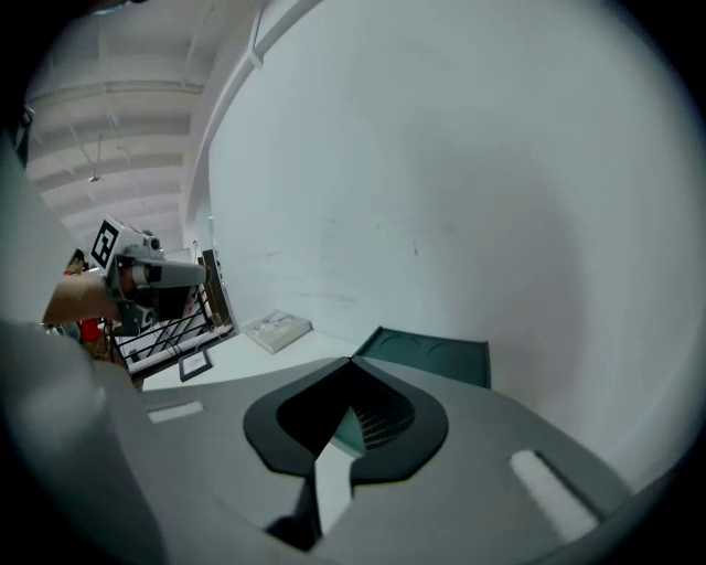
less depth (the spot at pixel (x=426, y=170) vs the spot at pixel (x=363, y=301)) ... The spot at pixel (x=426, y=170)
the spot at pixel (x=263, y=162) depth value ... 53 cm
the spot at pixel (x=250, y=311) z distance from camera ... 95 cm
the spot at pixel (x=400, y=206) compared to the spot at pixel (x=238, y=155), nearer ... The spot at pixel (x=400, y=206)
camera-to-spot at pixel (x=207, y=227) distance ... 381 cm
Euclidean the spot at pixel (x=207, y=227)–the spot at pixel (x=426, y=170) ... 577 cm
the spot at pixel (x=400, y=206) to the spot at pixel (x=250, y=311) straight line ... 105 cm
